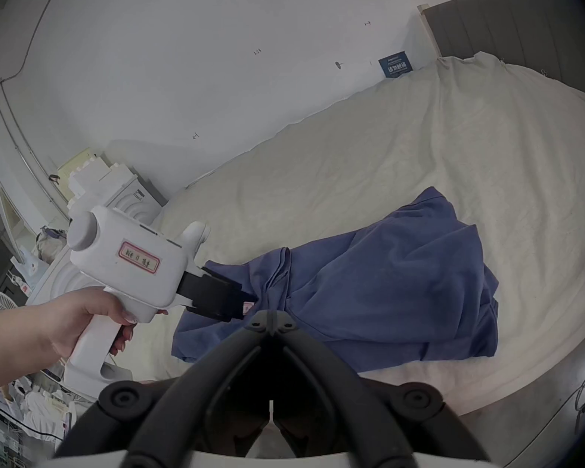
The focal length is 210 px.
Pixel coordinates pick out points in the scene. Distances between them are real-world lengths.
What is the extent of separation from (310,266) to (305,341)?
0.713ft

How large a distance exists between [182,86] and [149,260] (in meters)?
1.346

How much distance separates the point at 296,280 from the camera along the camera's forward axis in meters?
0.290

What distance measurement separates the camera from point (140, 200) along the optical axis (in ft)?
4.227

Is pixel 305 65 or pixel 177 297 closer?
pixel 177 297

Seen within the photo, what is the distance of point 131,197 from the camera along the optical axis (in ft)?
3.986

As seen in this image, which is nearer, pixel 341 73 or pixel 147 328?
pixel 147 328

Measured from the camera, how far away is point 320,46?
814mm

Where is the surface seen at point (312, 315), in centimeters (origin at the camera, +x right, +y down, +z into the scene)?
(2.4, 9.2, 23.0)

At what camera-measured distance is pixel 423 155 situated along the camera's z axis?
12.75 inches

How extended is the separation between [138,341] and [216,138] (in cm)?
121.3

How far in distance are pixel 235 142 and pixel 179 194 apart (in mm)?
520

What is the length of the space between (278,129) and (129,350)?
1.257 m

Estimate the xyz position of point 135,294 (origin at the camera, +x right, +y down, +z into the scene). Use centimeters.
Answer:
(-12.9, 5.3, 14.0)

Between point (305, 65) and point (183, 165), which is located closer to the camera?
point (305, 65)

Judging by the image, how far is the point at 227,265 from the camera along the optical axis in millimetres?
394

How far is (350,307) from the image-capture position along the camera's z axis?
20.9 cm

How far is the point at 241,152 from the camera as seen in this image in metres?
1.266

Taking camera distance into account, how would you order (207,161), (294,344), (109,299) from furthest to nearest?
(207,161) > (109,299) > (294,344)

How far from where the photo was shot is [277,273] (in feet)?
1.008

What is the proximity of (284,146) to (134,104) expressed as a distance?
1.228m

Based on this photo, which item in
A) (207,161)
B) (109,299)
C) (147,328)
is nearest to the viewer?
(109,299)

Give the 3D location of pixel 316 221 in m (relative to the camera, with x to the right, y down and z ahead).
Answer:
(0.042, -0.021, 0.369)
